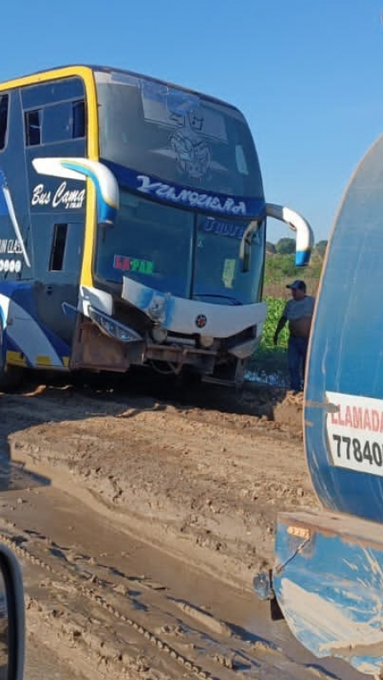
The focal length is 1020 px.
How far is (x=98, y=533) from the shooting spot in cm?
801

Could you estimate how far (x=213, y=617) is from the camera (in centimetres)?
614

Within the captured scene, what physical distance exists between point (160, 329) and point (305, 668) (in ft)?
23.6

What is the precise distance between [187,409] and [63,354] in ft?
5.58

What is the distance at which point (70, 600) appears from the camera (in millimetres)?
6142

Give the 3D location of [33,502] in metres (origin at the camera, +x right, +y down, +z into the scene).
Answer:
(-1.36, 1.40, 8.73)

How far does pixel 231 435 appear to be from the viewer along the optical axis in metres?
11.0

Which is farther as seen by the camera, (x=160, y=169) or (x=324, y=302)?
(x=160, y=169)

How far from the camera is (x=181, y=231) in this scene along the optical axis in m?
12.5

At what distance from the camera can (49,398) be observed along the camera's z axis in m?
13.0

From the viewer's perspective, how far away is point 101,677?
5163 mm

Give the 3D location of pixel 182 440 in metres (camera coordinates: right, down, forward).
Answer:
(-0.10, 1.05, 10.64)

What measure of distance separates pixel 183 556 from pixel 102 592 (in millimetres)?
1237

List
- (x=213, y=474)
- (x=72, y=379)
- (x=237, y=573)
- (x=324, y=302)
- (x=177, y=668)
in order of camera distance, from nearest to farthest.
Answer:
(x=324, y=302)
(x=177, y=668)
(x=237, y=573)
(x=213, y=474)
(x=72, y=379)

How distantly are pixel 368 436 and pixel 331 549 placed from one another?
1.83ft

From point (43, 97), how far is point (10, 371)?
3.52 metres

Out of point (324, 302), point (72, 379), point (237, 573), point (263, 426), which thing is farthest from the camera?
point (72, 379)

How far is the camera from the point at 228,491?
8.54 metres

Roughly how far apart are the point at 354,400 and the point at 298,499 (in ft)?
14.1

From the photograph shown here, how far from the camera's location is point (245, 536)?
7553 millimetres

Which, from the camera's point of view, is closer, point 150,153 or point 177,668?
point 177,668

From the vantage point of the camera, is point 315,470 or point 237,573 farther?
point 237,573

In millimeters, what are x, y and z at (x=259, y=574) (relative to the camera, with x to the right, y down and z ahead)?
(316, 1094, 4777)
